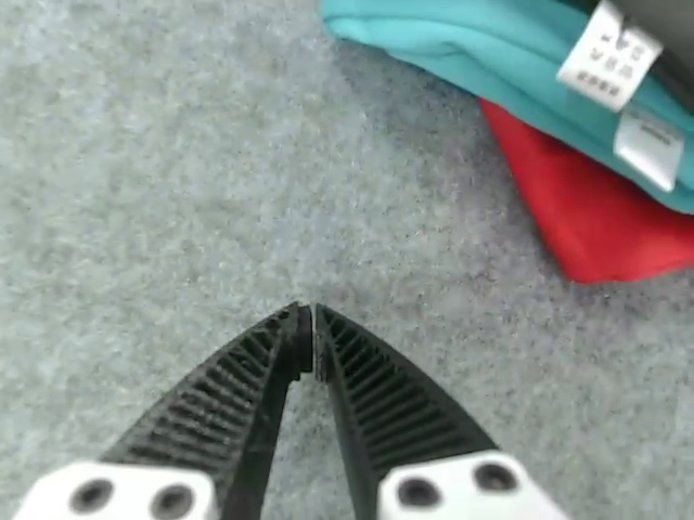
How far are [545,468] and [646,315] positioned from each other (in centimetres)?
5.5

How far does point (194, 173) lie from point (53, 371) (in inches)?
2.43

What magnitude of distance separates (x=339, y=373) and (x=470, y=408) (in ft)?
0.18

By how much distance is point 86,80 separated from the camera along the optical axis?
13.0 cm

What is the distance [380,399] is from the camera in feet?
0.32

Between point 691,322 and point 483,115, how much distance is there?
3.55 inches

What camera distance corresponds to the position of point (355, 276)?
13.7cm

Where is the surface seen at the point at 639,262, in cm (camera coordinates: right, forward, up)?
(7.4, 12.3, -0.2)

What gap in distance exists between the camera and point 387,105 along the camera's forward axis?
0.463 feet

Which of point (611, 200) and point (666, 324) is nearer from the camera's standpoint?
point (611, 200)

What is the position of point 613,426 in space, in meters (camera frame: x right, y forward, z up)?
(0.080, 0.146, -0.051)

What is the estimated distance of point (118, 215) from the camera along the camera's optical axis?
12.9cm

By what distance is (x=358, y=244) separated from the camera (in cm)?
13.8

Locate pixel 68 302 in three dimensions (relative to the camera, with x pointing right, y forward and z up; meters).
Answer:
(-0.070, 0.127, -0.012)

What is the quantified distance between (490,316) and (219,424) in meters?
0.09

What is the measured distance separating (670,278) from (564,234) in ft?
0.16

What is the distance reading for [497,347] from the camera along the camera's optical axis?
142 millimetres

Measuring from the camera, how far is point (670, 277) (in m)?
0.15

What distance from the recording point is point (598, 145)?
4.58 inches
